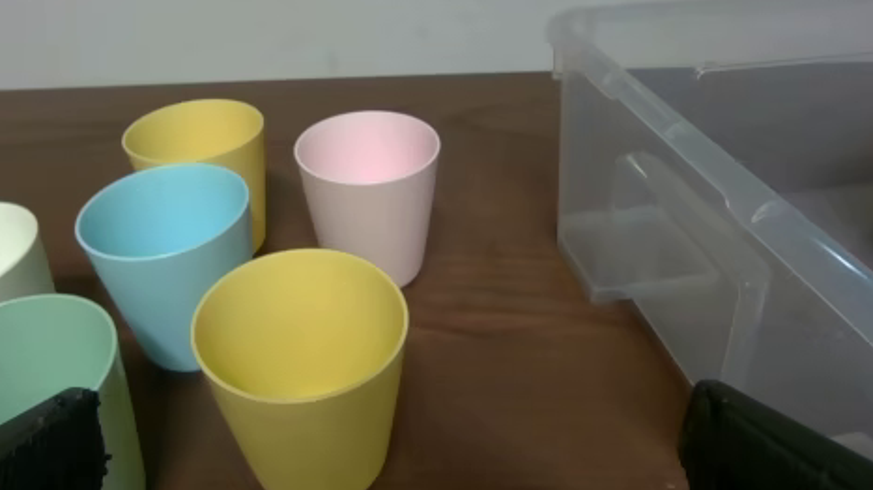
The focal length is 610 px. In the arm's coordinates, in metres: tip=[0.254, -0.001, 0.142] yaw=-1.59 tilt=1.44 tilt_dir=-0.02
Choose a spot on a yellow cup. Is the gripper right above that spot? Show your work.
Yellow cup: pixel (303, 315)
Going straight down, the gripper lands: below the image
Offset right in the image ≈ -0.032 m
Offset up in the image ≈ 0.123 m
Image right, in the arm's axes = (cos(yaw), sin(yaw)) = (cos(-1.59), sin(-1.59)) = (-0.019, -1.000)
Image up, in the arm's axes = (-sin(yaw), cos(yaw)) = (1.000, -0.019)
Move = offset right × image right + offset up × image up = -0.032 × (-0.019, -1.000) + 0.123 × (1.000, -0.019) = (0.124, 0.030) m
New position = tip + move = (0.254, -0.001) + (0.124, 0.030) = (0.378, 0.029) m
Distance to move = √(0.124² + 0.030²) = 0.128 m
Lined up (within 0.02 m)? 0.128 ≥ 0.02, so no
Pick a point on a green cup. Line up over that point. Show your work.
Green cup: pixel (32, 348)
Going straight down, the gripper lands: below the image
Offset right in the image ≈ -0.135 m
Offset up in the image ≈ 0.101 m
Image right, in the arm's axes = (cos(yaw), sin(yaw)) = (cos(-1.59), sin(-1.59)) = (-0.019, -1.000)
Image up, in the arm's axes = (-sin(yaw), cos(yaw)) = (1.000, -0.019)
Move = offset right × image right + offset up × image up = -0.135 × (-0.019, -1.000) + 0.101 × (1.000, -0.019) = (0.104, 0.133) m
New position = tip + move = (0.254, -0.001) + (0.104, 0.133) = (0.358, 0.132) m
Distance to move = √(0.104² + 0.133²) = 0.169 m
Lined up before moving (within 0.02 m)? 0.169 ≥ 0.02, so no
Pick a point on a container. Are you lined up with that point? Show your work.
Container: pixel (735, 96)
Going straight down, the gripper lands: below the image
Offset right in the image ≈ 0.207 m
Offset up in the image ≈ 0.266 m
Image right, in the arm's axes = (cos(yaw), sin(yaw)) = (cos(-1.59), sin(-1.59)) = (-0.019, -1.000)
Image up, in the arm's axes = (-sin(yaw), cos(yaw)) = (1.000, -0.019)
Move = offset right × image right + offset up × image up = 0.207 × (-0.019, -1.000) + 0.266 × (1.000, -0.019) = (0.262, -0.212) m
New position = tip + move = (0.254, -0.001) + (0.262, -0.212) = (0.516, -0.213) m
Distance to move = √(0.262² + (-0.212)²) = 0.337 m
Lined up (within 0.02 m)? 0.337 ≥ 0.02, so no
